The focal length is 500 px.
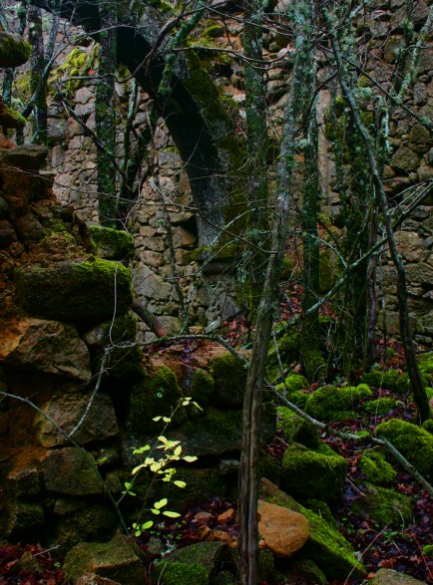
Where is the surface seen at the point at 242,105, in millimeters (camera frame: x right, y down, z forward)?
(386, -2738, 7403)

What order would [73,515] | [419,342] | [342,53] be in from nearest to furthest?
1. [73,515]
2. [342,53]
3. [419,342]

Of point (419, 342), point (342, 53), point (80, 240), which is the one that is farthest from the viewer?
point (419, 342)

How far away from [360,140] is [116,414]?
395 centimetres

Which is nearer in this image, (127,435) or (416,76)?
(127,435)

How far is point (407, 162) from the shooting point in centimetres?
659

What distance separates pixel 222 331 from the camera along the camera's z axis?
602cm

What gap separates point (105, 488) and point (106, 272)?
1.29m

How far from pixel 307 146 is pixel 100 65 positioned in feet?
7.98

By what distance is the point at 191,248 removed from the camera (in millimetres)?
7563

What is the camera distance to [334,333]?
5.48m

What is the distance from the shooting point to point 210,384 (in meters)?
3.53

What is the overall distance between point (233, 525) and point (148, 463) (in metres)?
0.67

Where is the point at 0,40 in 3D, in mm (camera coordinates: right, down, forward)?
(-1321, -1540, 3106)

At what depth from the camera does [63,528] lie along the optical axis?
278cm

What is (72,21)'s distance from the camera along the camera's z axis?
19.0 ft

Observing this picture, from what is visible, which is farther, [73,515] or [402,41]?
[402,41]

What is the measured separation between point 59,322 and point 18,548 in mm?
1290

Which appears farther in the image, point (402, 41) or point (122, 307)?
point (402, 41)

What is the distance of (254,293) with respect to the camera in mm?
5675

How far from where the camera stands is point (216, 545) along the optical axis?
106 inches

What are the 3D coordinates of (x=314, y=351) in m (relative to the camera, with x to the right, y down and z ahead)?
(1.11, 0.67, 5.58)

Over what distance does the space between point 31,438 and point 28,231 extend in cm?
128
